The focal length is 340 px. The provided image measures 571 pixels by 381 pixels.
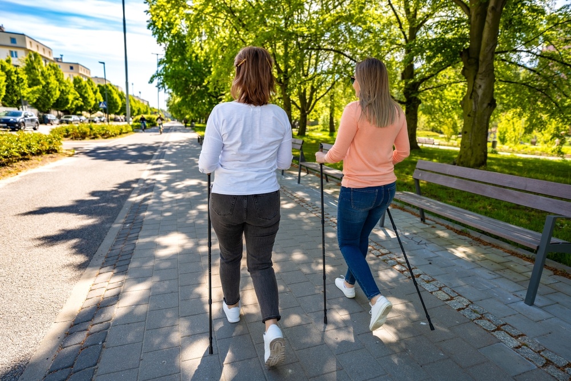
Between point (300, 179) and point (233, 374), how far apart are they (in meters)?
7.65

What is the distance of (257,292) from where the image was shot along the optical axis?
8.40 ft

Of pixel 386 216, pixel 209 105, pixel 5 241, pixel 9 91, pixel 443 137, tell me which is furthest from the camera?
pixel 443 137

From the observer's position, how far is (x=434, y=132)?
68.8m

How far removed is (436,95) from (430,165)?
16066mm

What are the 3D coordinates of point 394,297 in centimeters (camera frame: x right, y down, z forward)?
(113, 111, 349)

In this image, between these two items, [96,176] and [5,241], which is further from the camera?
[96,176]

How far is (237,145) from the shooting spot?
7.51ft

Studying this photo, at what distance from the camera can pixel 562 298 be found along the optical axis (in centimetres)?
349

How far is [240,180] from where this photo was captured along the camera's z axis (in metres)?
2.33

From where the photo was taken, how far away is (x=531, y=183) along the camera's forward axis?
4016 millimetres

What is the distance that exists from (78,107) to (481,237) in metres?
77.0

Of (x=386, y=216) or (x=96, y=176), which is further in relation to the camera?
(x=96, y=176)

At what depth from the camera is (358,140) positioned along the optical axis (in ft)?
8.91

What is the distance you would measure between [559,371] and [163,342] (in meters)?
3.01

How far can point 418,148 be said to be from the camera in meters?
19.5

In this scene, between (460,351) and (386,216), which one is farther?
(386,216)

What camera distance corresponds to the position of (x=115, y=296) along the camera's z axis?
3.45 m

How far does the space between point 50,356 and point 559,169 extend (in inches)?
633

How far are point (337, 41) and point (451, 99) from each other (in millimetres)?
10309

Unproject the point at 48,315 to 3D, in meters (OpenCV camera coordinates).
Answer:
(-2.22, 1.17, 3.15)

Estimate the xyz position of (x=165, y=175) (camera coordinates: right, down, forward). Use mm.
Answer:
(-3641, -450, 10219)

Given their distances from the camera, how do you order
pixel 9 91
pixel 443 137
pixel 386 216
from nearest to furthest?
1. pixel 386 216
2. pixel 9 91
3. pixel 443 137
